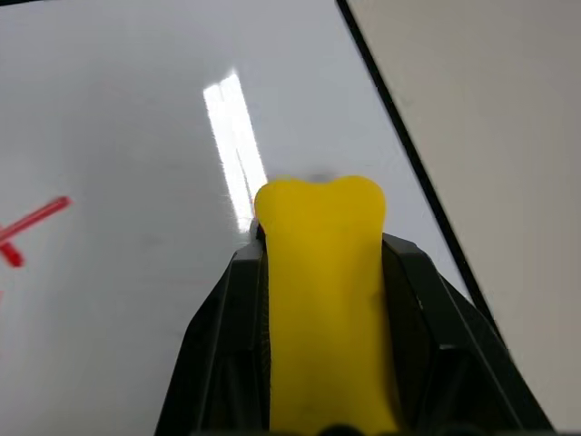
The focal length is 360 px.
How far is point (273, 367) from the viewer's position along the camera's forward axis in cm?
7.7

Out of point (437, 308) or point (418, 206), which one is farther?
point (418, 206)

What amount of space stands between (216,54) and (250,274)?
0.085m

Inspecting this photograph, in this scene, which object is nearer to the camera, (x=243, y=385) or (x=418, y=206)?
(x=243, y=385)

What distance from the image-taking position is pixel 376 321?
81mm

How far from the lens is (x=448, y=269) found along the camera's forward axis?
10.4cm

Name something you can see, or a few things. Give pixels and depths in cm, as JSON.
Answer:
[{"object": "eraser", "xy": [322, 301], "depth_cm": 8.2}]

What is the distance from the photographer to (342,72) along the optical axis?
122mm

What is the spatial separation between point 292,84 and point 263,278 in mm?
72

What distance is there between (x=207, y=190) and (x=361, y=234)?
0.164 ft

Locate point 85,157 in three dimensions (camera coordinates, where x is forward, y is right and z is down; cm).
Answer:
(11.1, -6.2, -1.9)

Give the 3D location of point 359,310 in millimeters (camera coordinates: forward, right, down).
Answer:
(81, 17, 21)

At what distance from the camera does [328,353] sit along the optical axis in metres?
0.077

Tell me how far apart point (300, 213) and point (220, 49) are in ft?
0.230

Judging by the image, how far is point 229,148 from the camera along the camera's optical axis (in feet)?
0.377

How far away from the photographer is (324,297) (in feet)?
0.271

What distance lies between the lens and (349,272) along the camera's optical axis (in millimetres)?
85
